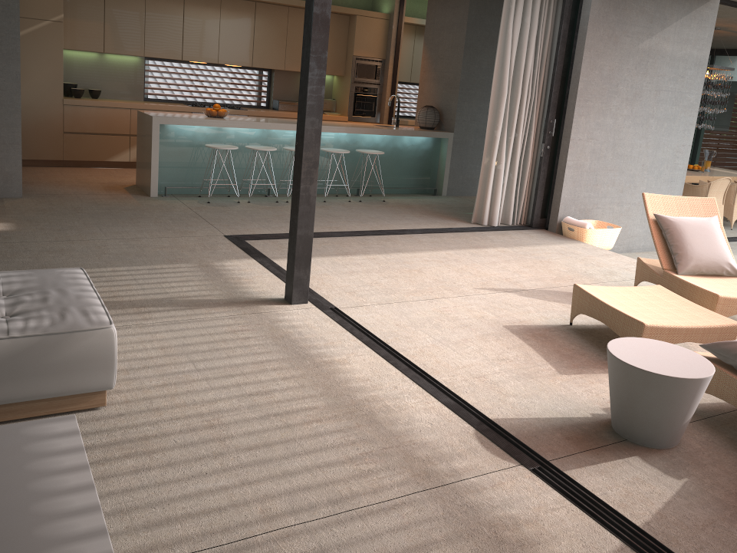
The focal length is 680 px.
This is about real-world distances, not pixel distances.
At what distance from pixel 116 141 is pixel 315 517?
790cm

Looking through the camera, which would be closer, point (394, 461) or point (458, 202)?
point (394, 461)

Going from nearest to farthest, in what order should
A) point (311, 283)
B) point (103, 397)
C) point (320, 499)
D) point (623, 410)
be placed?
point (320, 499)
point (103, 397)
point (623, 410)
point (311, 283)

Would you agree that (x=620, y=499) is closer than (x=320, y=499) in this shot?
No

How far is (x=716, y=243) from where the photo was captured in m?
5.42

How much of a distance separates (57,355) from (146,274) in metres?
2.14

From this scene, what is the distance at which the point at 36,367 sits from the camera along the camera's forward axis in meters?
2.78

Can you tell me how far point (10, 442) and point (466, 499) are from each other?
162cm

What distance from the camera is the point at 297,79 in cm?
1078

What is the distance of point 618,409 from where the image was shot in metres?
3.25

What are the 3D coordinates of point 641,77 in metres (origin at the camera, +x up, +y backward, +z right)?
(2.34, -7.84, 3.22)

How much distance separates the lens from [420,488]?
2.67 metres

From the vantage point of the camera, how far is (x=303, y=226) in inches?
174

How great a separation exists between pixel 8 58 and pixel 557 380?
5.94 meters

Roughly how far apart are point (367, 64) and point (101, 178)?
15.0 feet

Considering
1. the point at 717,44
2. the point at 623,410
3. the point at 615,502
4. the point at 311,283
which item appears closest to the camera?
the point at 615,502

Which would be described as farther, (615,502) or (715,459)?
(715,459)

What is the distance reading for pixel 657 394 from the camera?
3063 millimetres

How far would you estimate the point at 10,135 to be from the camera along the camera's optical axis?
6.70 metres

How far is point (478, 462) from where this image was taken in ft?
9.52

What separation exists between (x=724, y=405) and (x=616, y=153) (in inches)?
192

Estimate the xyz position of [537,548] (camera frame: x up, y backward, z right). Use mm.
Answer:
(-930, -2407, 583)

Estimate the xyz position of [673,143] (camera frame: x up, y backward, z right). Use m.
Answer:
(1.68, -8.45, 3.85)
